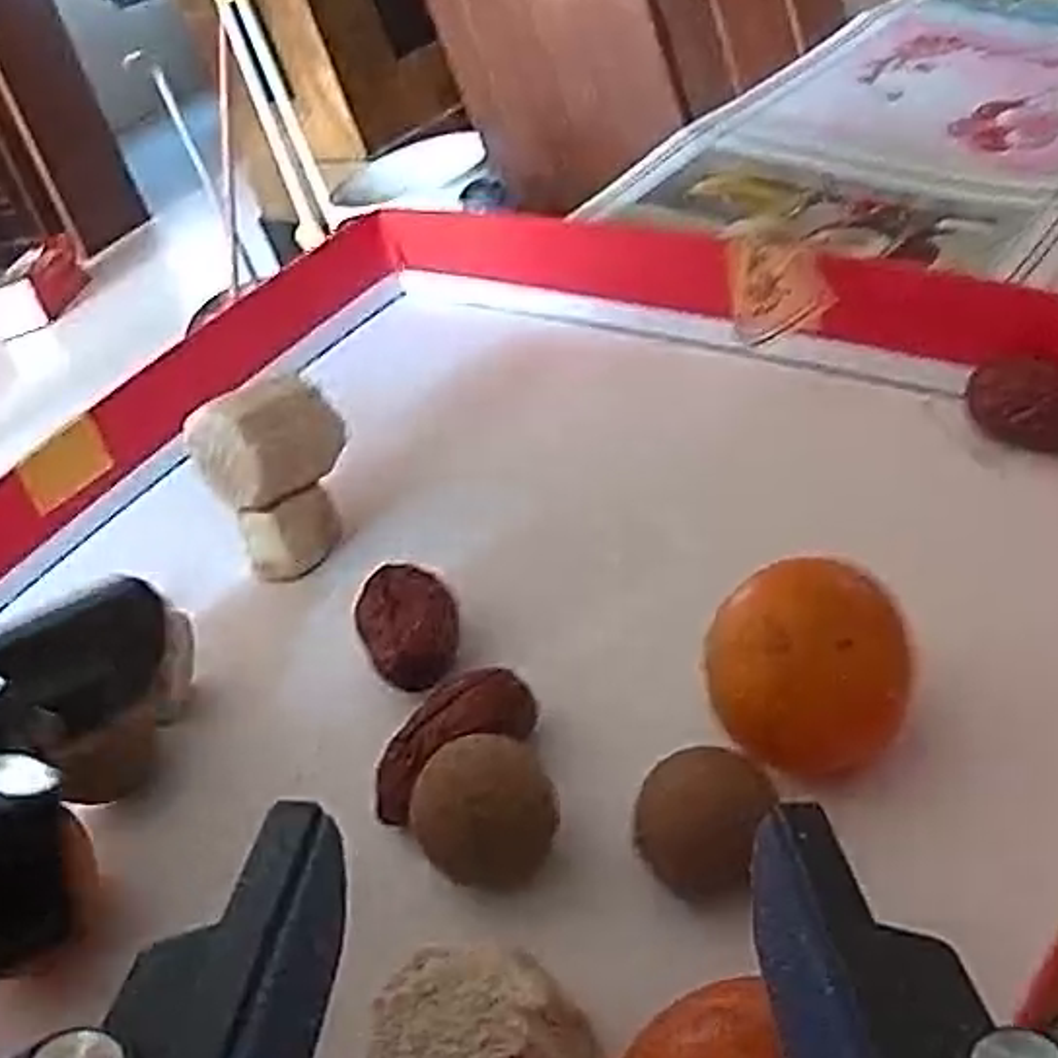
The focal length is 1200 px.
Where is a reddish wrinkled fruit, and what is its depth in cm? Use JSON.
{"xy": [456, 720], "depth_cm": 19.1}
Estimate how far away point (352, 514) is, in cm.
27.2
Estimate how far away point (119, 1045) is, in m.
0.07
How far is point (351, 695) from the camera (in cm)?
22.2
